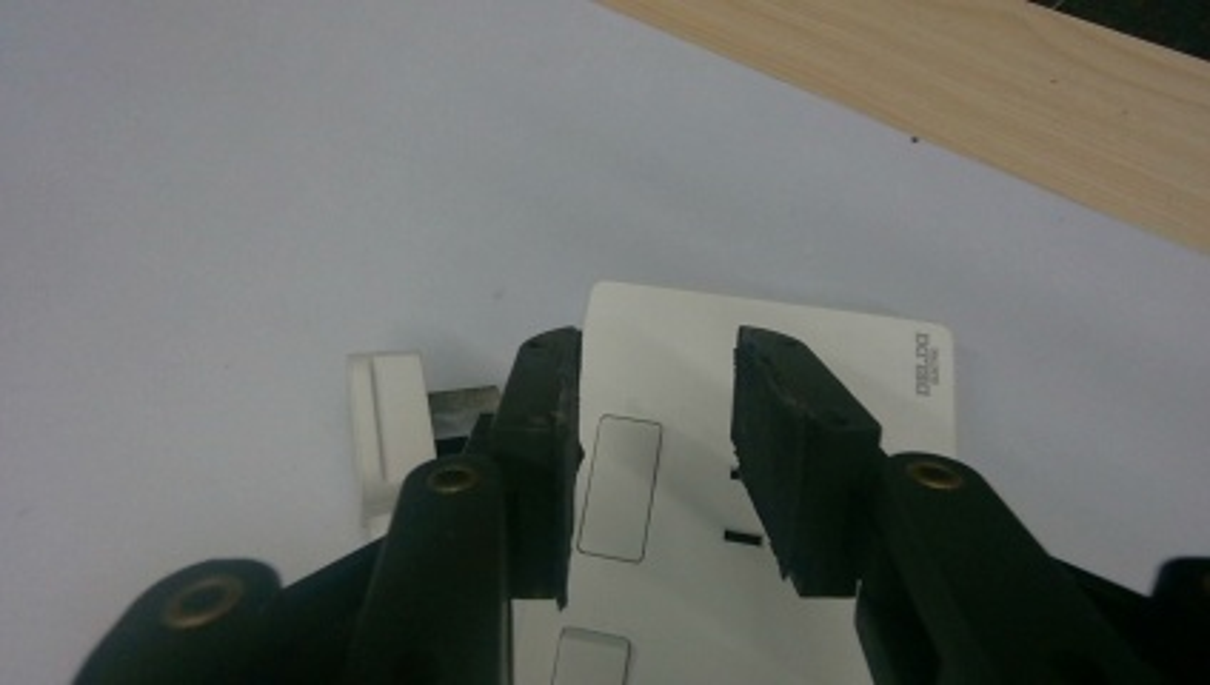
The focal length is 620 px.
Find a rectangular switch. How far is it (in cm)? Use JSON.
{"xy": [620, 486], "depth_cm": 13.1}
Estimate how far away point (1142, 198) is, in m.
0.20
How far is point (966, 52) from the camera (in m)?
0.22
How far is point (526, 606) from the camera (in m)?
0.12
